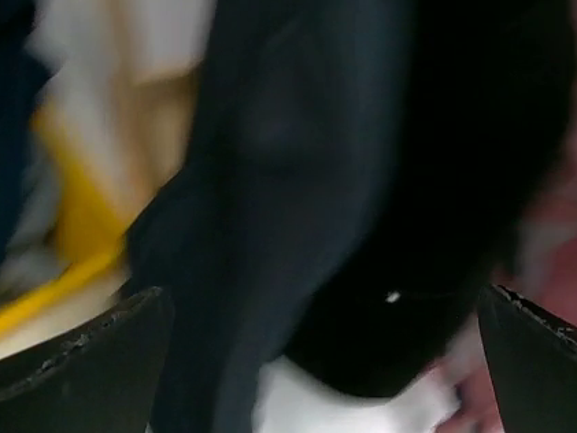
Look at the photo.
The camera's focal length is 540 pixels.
I want to know how far the spot at pixel 106,93 is from the camera. (Unit: centimeters) Digits only.
=> 57.0
From the camera, how far is the spot at pixel 106,169? (Unit: centimeters) Digits only.
=> 53.5
Which one is more distant from the lens: the spot at pixel 34,366 or the spot at pixel 303,422?
=> spot at pixel 303,422
How long would a straight line from the spot at pixel 106,169 to the spot at pixel 106,93 be? (Unit: centimeters) Digits only.
=> 9.0
Hey, which is nearer the camera, the spot at pixel 181,7 or the spot at pixel 520,354?
=> spot at pixel 520,354
